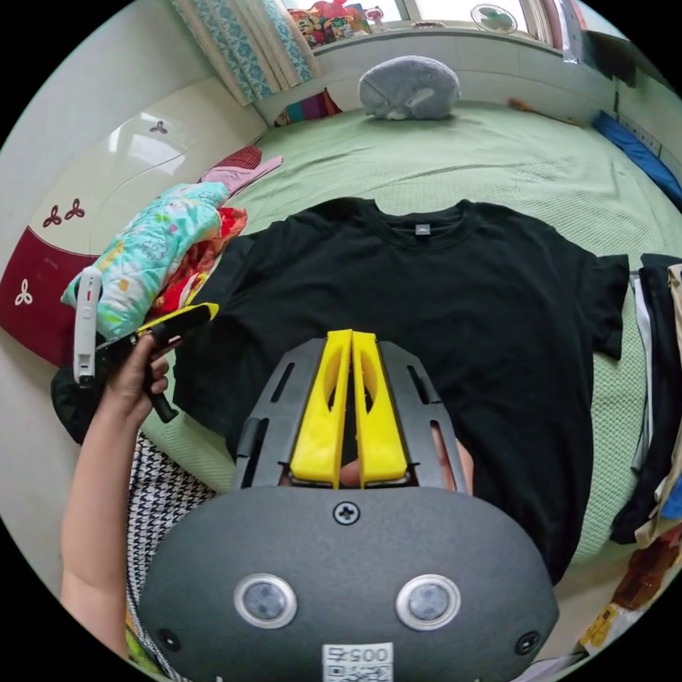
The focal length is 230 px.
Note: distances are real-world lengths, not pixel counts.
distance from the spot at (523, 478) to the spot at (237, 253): 60.5 centimeters
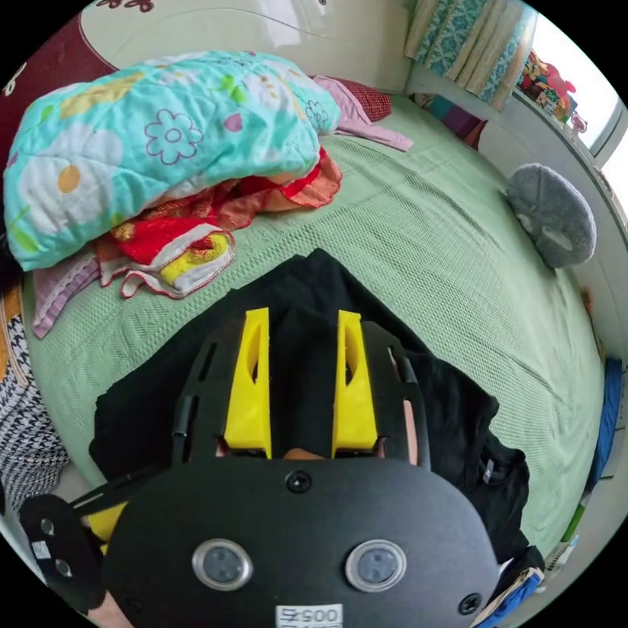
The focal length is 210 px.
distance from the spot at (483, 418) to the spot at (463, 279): 25.0 centimeters
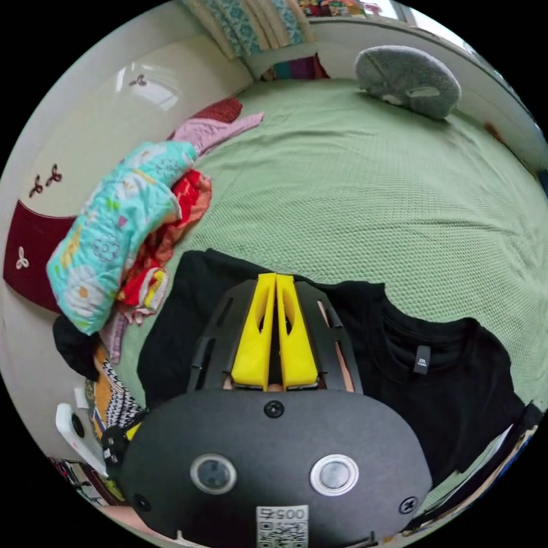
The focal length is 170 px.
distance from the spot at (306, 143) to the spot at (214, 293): 42.6 centimeters
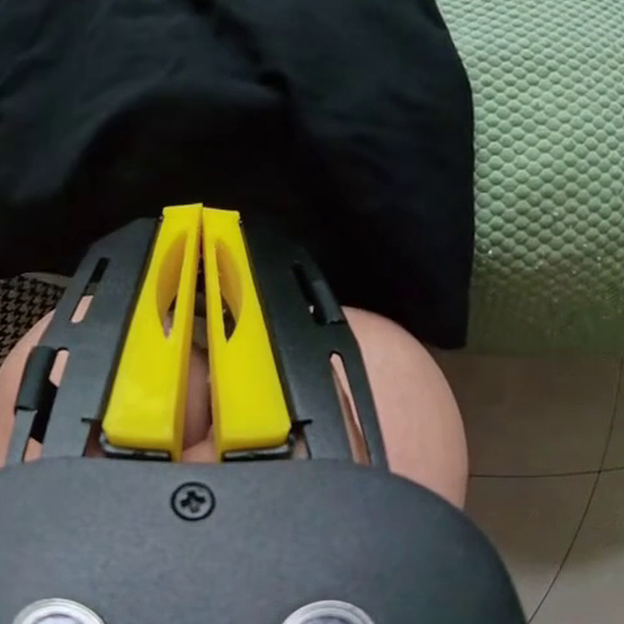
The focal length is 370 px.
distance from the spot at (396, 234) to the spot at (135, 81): 21.0 centimeters
